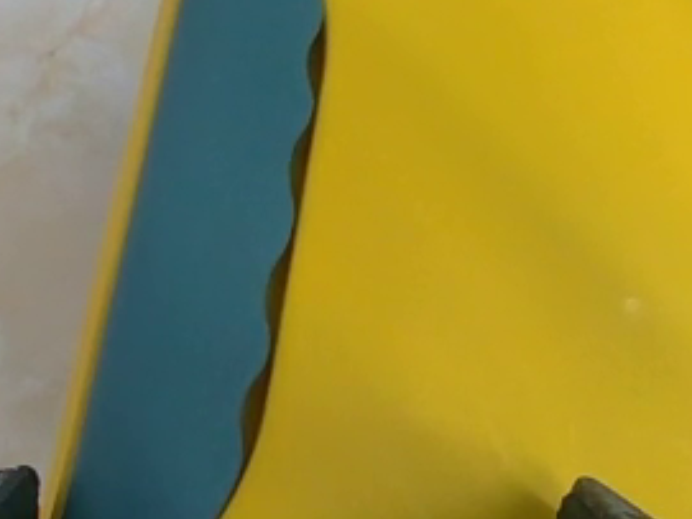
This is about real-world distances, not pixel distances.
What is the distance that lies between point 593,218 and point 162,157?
0.06m

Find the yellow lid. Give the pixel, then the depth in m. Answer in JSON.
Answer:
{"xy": [670, 264], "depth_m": 0.168}

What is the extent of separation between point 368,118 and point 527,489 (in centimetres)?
5.8

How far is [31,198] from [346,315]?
189 millimetres

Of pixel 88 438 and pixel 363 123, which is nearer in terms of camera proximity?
pixel 88 438

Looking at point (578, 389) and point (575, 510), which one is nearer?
point (575, 510)

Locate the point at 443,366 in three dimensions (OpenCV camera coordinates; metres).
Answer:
(0.013, 0.015, 0.153)

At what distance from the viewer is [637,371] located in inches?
6.31

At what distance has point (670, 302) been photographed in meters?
0.17

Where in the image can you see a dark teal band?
(185,395)

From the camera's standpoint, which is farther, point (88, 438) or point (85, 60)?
point (85, 60)

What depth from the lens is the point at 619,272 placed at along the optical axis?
166 mm

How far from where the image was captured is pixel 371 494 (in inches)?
5.69

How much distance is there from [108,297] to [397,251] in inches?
1.61

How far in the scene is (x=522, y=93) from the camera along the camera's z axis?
0.565ft

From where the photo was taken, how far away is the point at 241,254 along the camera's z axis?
0.15 m

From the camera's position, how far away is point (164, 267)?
5.92 inches

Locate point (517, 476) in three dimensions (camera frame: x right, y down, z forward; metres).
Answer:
(0.023, 0.030, 0.150)

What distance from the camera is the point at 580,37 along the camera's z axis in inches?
7.03
